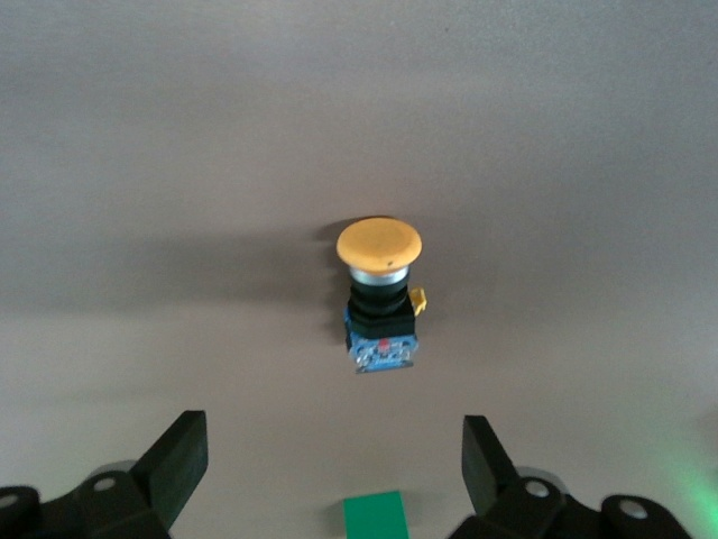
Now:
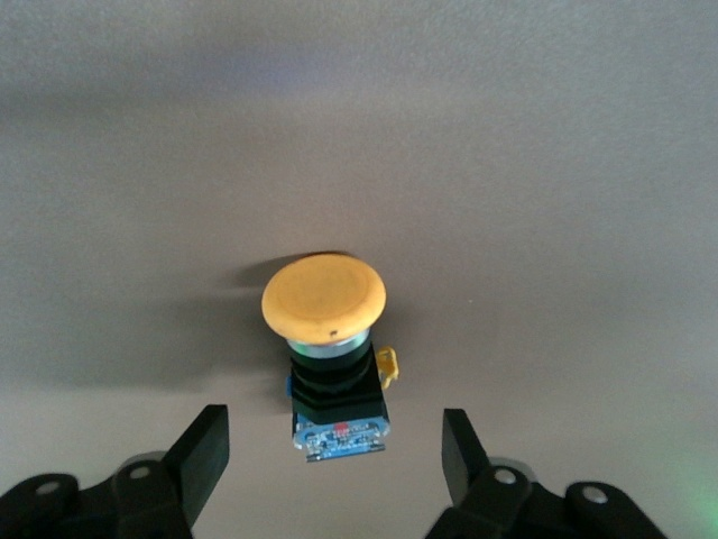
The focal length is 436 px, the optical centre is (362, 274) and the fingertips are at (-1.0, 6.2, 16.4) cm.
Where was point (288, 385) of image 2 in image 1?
[347, 311]
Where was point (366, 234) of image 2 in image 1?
[406, 204]
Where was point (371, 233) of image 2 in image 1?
[410, 203]
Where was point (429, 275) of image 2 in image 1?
[448, 236]
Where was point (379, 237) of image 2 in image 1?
[415, 207]
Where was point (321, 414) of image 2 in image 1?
[371, 331]
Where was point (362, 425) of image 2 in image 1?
[399, 342]
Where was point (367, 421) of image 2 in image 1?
[402, 339]
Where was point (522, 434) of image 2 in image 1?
[510, 370]
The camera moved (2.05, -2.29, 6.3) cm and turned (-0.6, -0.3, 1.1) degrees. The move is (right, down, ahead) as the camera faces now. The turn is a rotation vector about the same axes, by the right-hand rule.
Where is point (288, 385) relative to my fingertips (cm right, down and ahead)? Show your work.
Same point in image 1: (347, 311)
Lens distortion: small
Without the rotation = (347, 311) rotated by (0.6, 0.3, -1.1) degrees = (350, 307)
Shift in y = 307 − 385 = -78 px
Pixels from centre = 307 − 274 = 33 px
Depth = (focal length × move down − pixels from centre × move ahead) / shift = (436 × (-2.29) − 33 × 6.3) / (-78) = (-998.44 − 207.9) / (-78) = -1206.34 / (-78) = 15.5 cm
Right of the camera = (x − centre x) × depth / focal length = (288 − 362) × 15.5 / 436 = -2.6 cm
Down from the camera = (y − centre y) × depth / focal length = (385 − 274) × 15.5 / 436 = 3.9 cm
From the fingertips = (right, down, depth) − fingertips = (-2.6, 3.9, 15.5) − (-1.0, 6.2, 16.4) = (-1.6, -2.3, -0.9) cm
Would closing now pinch that exact spot? no
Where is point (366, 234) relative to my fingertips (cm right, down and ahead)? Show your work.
Same point in image 1: (406, 204)
Lens distortion: small
Without the rotation = (406, 204) rotated by (0.6, 0.3, -1.1) degrees = (407, 198)
Shift in x = 407 − 366 = 41 px
Pixels from centre = 407 − 362 = 45 px
Depth = (focal length × move right − pixels from centre × move ahead) / shift = (436 × 2.05 − 45 × 6.3) / 41 = (893.8 − 283.5) / 41 = 610.3 / 41 = 14.9 cm
Right of the camera = (x − centre x) × depth / focal length = (366 − 362) × 14.9 / 436 = 0.1 cm
Down from the camera = (y − centre y) × depth / focal length = (234 − 274) × 14.9 / 436 = -1.4 cm
From the fingertips = (right, down, depth) − fingertips = (0.1, -1.4, 14.9) − (-1.0, 6.2, 16.4) = (1.1, -7.6, -1.5) cm
Would closing now pinch that exact spot? no
